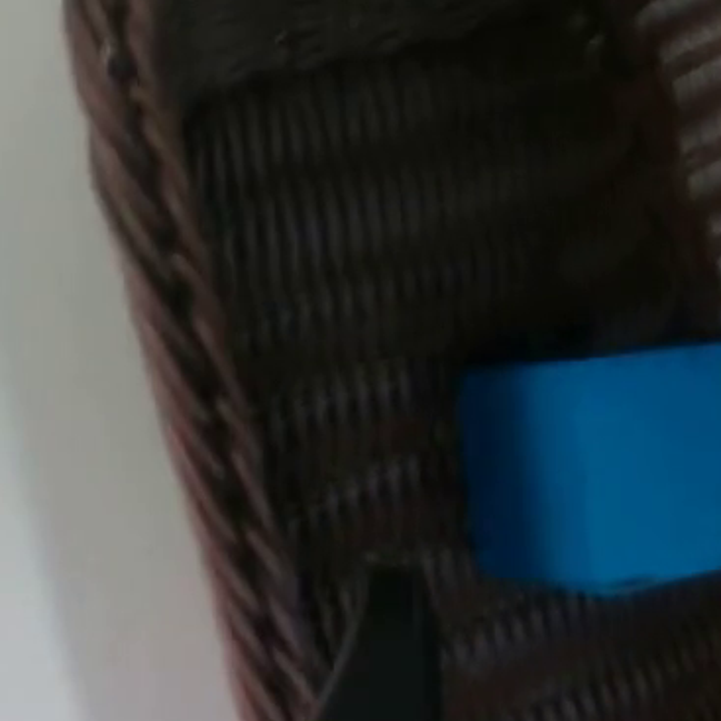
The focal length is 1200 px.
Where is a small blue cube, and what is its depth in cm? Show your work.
Position in the image: (613, 470)
Endpoints: (604, 358), (629, 590)
Size in the image = sqrt((629 - 604)**2 + (590 - 358)**2) = 233 px
True size ~ 5.1 cm
Depth = focal length * true size / size in the image = 1200 * 5.1 / 233 = 26.3 cm
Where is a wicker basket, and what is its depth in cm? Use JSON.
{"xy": [466, 93], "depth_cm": 32.5}
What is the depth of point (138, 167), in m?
0.230
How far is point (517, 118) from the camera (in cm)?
33.1
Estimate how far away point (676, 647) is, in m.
0.331
